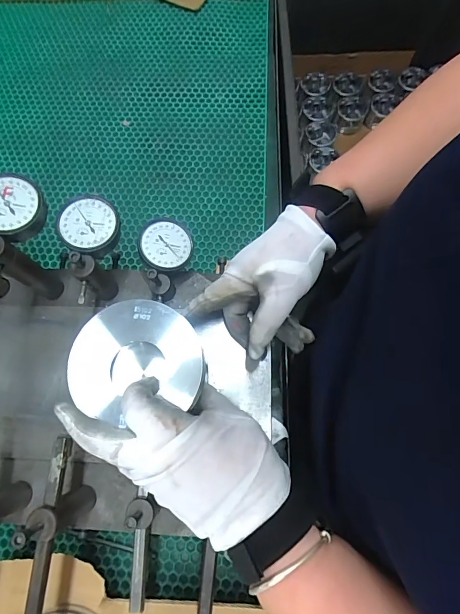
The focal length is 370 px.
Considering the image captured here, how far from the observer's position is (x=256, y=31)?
0.755 metres

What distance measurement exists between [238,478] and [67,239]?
0.238 m

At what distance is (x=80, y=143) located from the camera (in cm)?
61.2

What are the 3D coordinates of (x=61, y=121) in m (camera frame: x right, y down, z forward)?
(-0.298, -0.326, 0.630)

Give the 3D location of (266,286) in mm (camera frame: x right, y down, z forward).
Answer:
(29, -17, 304)

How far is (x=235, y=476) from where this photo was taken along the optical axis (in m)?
0.240

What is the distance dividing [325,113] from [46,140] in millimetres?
1320

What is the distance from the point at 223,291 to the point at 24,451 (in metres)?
0.240

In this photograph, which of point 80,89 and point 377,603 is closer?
point 377,603

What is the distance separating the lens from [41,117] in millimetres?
632

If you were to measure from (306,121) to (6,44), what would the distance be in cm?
118.2

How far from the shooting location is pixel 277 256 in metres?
0.302

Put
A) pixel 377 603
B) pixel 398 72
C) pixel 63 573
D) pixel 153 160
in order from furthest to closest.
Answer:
pixel 398 72
pixel 153 160
pixel 63 573
pixel 377 603

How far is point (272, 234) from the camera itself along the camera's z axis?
0.314 metres

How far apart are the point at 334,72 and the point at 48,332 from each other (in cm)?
189.0

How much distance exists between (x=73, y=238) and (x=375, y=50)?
2075mm

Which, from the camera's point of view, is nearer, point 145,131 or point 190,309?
point 190,309

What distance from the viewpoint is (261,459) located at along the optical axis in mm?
250

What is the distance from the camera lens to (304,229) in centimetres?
30.4

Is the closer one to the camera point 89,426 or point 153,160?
point 89,426

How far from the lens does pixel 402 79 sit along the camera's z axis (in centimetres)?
170.4

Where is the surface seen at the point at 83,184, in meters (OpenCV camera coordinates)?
(-0.239, -0.198, 0.583)

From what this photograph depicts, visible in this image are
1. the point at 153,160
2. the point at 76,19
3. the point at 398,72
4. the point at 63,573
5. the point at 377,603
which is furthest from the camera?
the point at 398,72
